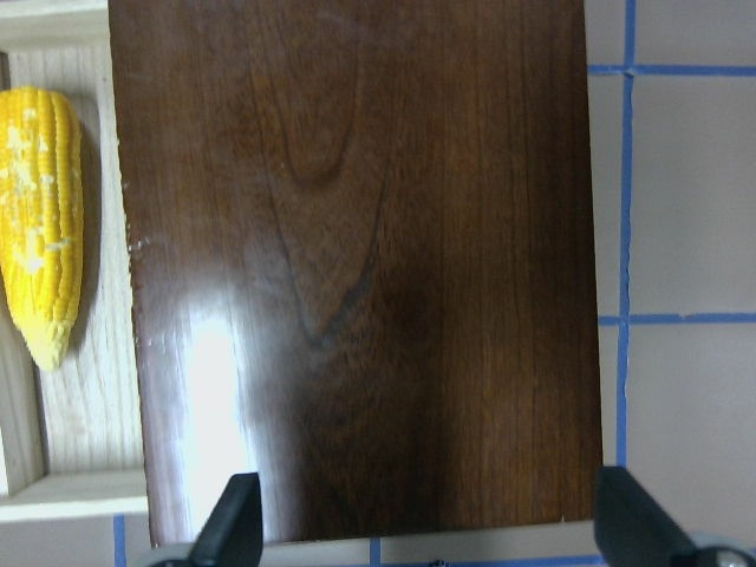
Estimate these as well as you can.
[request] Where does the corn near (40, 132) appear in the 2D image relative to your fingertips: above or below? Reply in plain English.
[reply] In the 2D image, the corn near (40, 132) is above the fingertips.
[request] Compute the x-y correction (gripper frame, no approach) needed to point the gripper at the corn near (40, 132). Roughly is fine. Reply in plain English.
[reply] The alignment correction needed for the corn near (40, 132) in the tool frame is 22 cm left and 13 cm up.
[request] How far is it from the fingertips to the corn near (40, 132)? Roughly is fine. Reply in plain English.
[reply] The corn near (40, 132) sits 32 cm from the gripper's fingertips.
